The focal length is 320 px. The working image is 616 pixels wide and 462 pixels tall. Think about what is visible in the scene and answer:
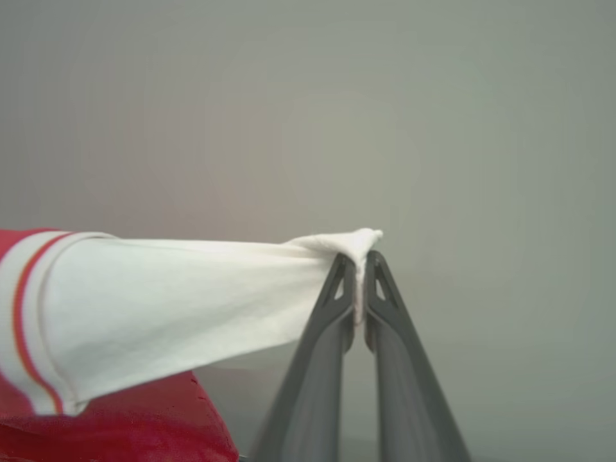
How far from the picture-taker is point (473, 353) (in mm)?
263

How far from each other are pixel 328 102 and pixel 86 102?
0.581ft

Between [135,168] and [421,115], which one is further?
[135,168]

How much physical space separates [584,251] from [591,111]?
9.3 centimetres

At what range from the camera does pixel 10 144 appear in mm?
269

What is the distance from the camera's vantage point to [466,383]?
285 mm

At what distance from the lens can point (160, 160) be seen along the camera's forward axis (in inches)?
9.55

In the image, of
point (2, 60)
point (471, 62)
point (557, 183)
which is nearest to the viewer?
point (557, 183)

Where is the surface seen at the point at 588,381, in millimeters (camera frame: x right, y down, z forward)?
(254, 138, 249)

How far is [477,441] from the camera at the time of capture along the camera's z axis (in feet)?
1.077

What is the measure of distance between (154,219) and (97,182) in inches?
2.00

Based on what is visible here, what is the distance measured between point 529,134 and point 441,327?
0.543 feet

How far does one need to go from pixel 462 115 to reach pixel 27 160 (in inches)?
13.29

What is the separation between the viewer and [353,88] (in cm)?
21.9

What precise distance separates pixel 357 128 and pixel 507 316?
7.45 inches

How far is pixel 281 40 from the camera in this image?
23.4cm

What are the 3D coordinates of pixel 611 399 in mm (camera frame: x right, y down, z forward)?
(286, 161, 253)

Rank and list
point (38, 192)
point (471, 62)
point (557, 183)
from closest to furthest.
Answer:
point (557, 183)
point (471, 62)
point (38, 192)

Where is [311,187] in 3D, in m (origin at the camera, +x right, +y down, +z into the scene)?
(0.003, -0.031, 0.224)

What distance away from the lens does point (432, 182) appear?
201mm

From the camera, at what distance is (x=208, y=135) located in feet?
0.765

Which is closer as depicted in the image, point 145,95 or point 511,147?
point 511,147
